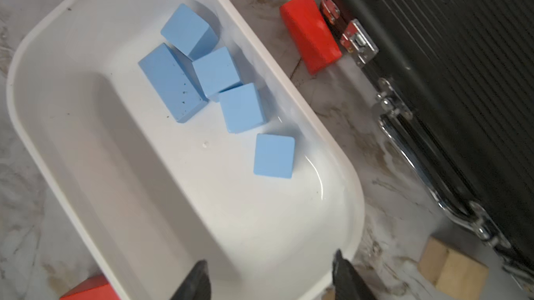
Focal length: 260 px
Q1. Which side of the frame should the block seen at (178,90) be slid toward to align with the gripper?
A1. Right

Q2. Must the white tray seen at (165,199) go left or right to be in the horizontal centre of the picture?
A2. Right

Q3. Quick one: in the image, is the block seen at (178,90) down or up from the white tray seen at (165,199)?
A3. Up

